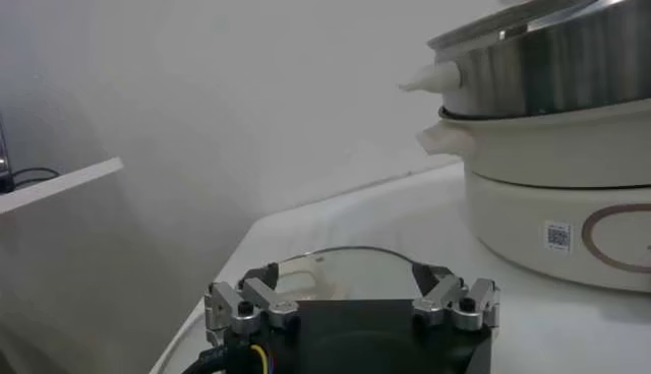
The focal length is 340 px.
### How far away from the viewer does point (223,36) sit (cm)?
60.7

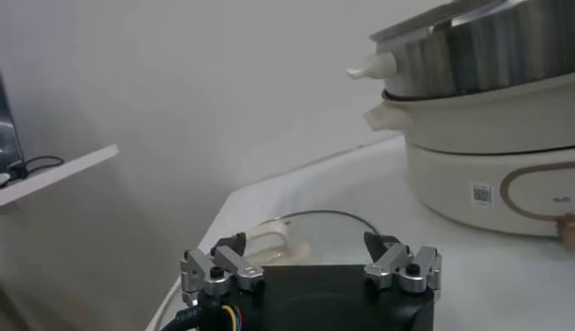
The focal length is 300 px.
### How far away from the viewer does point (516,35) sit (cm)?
20.5

